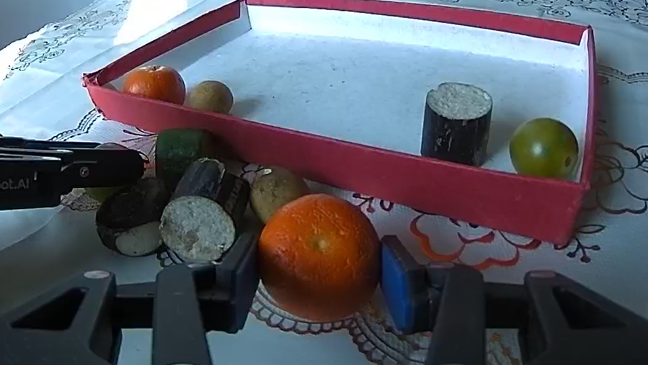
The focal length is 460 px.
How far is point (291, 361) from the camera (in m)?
0.150
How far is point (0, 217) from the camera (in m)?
0.232
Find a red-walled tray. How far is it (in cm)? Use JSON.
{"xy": [332, 160], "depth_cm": 21.2}
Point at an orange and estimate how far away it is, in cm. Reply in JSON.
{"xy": [320, 257], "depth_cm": 12.8}
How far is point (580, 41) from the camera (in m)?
0.291
